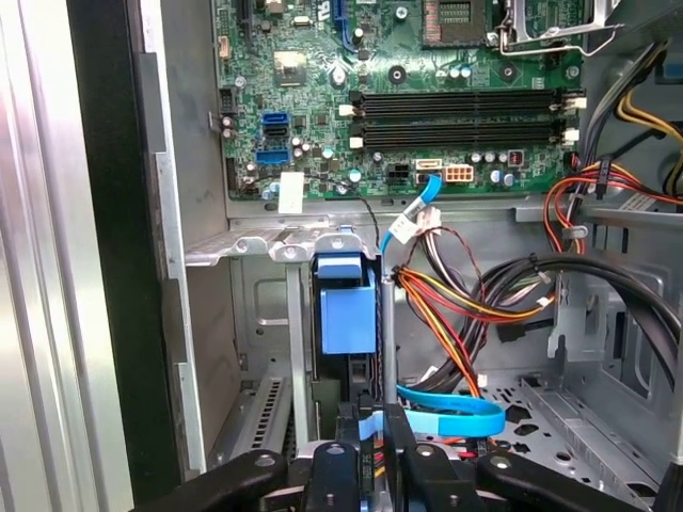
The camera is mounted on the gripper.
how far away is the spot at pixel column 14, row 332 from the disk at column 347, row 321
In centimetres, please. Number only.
31
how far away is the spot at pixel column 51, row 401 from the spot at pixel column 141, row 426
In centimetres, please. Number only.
25
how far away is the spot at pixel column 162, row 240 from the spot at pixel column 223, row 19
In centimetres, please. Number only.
20
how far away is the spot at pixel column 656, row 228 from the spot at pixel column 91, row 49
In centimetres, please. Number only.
27
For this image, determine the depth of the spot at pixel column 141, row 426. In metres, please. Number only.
0.15
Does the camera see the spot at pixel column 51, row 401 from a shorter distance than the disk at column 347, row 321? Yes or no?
No.
